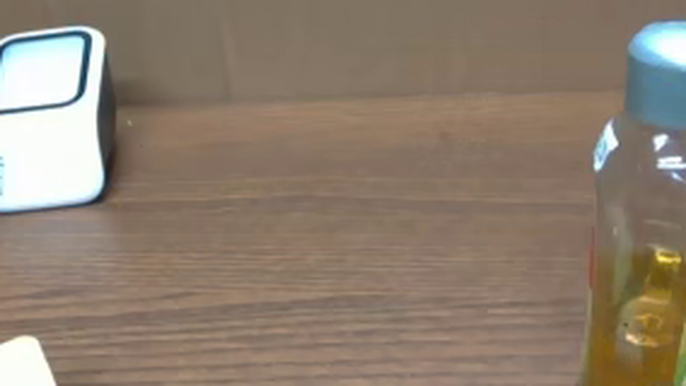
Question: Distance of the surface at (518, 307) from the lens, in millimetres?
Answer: Along the camera's viewing axis, the surface at (518, 307) is 398 millimetres out.

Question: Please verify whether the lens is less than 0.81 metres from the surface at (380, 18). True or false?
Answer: True

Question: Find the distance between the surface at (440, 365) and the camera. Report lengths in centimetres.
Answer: The surface at (440, 365) lies at roughly 36.8 centimetres from the camera.

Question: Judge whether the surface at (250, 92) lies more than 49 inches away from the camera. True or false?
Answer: False

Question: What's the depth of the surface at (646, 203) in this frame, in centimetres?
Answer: Measured from the camera, the surface at (646, 203) is 26.2 centimetres away.

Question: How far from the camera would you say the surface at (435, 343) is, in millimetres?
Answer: Seen from the camera, the surface at (435, 343) lies at a depth of 379 millimetres.

